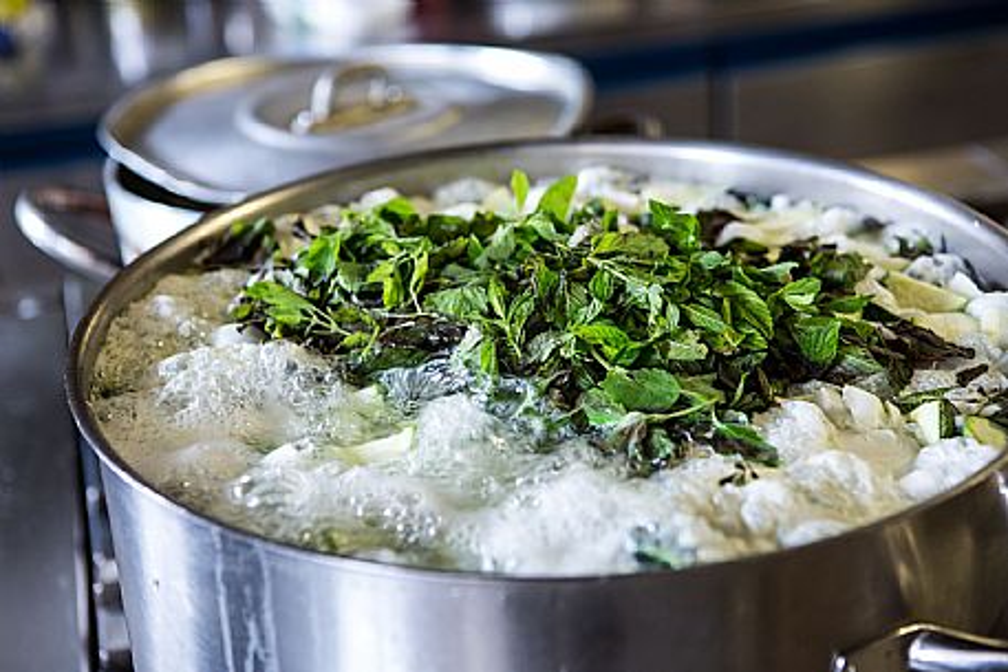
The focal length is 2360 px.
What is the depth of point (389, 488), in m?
1.126
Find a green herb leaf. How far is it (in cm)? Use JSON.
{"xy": [642, 388], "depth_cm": 116.2}
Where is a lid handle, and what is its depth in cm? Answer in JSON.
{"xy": [351, 100], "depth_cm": 171.6}
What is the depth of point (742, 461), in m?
1.129
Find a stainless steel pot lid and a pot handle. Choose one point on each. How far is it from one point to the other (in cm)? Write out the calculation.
Stainless steel pot lid: pixel (334, 111), depth: about 165.8 cm
Pot handle: pixel (65, 219), depth: about 155.6 cm
Gap across the image: about 18.9 cm
Depth gap = 165.8 - 155.6 = 10.2 cm
Straight-line distance = sqrt(gap across the image^2 + depth gap^2) = sqrt(18.9^2 + 10.2^2) = 21.5 cm
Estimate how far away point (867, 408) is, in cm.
117.5
